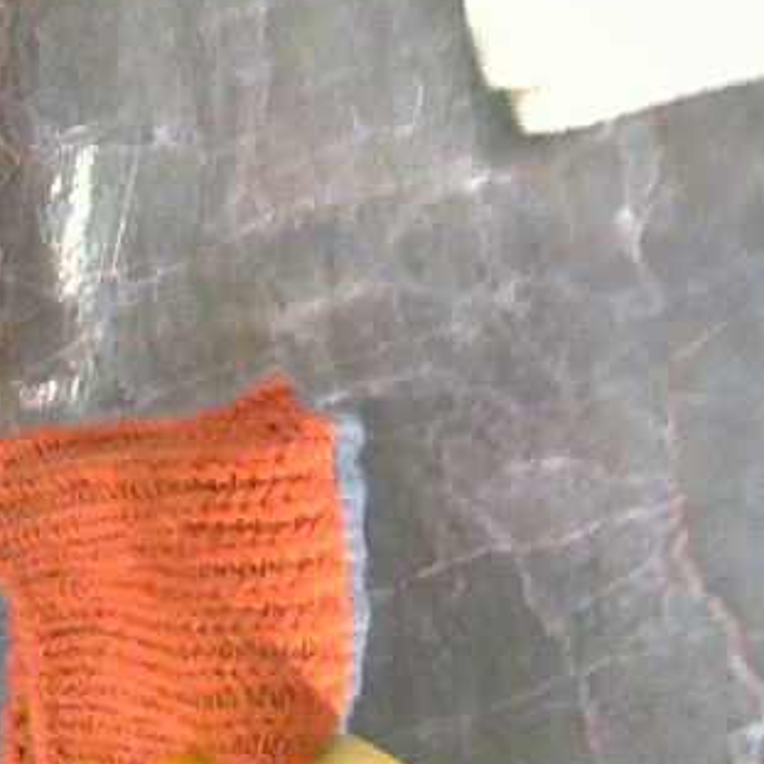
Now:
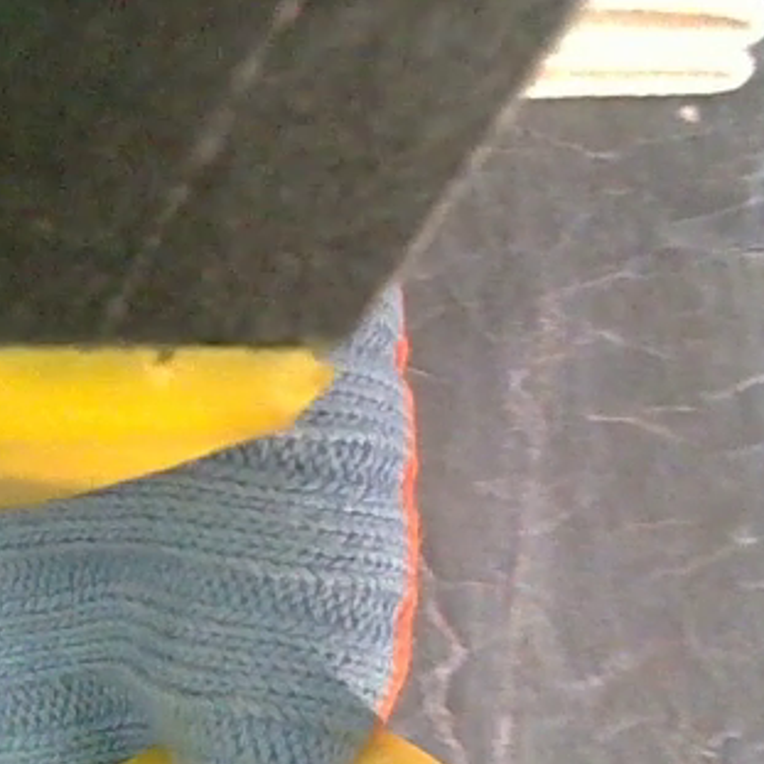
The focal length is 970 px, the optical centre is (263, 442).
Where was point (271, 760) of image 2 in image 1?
moved
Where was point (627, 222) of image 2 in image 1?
out of view
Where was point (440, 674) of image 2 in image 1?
[752, 735]
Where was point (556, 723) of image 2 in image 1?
out of view
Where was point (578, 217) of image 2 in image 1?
out of view
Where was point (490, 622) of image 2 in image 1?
out of view
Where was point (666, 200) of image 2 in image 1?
out of view
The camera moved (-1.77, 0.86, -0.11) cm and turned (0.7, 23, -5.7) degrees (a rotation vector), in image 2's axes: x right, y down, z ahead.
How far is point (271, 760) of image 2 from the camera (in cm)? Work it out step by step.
In image 1: it moved, so can't triangulate
Estimated depth ≈ 7.9 cm
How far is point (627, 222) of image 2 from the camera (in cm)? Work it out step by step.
In image 1: out of view, so can't triangulate
Estimated depth ≈ 14.4 cm
